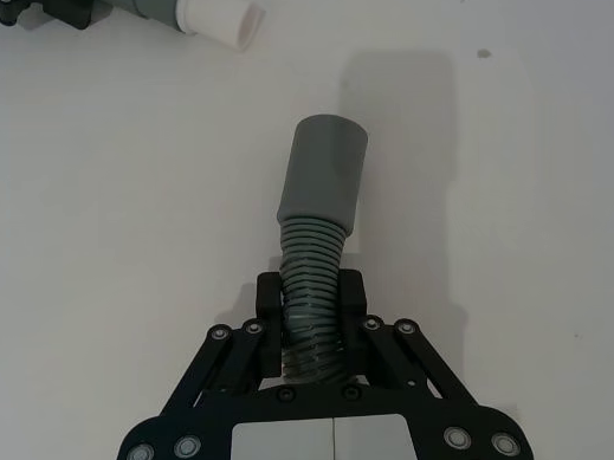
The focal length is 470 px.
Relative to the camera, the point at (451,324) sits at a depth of 18.2 centimeters.
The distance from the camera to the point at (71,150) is 20.0 centimeters.
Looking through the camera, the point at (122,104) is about 20.5 centimeters away.
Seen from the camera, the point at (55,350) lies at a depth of 17.9 centimeters.
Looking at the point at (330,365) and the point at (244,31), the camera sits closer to the point at (330,365).
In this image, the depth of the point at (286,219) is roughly 17.5 centimeters.
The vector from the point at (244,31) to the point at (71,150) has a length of 9.2 centimeters.
